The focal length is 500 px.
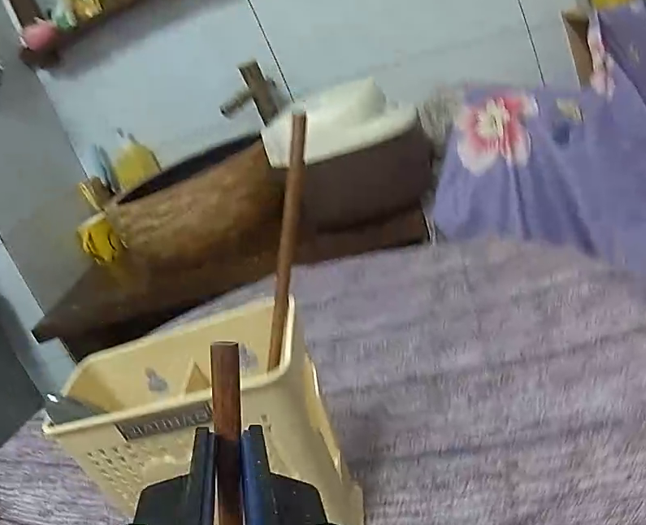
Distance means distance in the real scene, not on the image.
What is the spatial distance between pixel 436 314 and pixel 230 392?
388 mm

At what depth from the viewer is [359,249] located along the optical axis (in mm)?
760

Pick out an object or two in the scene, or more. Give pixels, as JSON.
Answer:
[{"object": "holder", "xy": [192, 424]}]

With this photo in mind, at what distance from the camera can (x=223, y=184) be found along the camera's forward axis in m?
0.81

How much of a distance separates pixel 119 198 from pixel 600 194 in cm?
89.2

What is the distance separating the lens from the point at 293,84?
44.30 inches

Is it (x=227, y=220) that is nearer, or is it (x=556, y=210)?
(x=556, y=210)

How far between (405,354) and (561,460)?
0.18 meters

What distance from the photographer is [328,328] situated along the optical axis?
52.6cm

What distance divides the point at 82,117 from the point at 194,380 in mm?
1140

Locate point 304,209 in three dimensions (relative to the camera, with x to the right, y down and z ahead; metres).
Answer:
(-0.028, -0.083, 0.778)

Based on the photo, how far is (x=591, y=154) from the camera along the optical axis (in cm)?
65.2

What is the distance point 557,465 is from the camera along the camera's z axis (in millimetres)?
280

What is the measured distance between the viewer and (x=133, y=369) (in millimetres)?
286

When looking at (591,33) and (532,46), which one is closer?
(591,33)

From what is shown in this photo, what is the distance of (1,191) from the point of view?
0.92m

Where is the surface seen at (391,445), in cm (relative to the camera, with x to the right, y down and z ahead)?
(5.4, 13.3, 35.0)

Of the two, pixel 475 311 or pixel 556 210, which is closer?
pixel 475 311
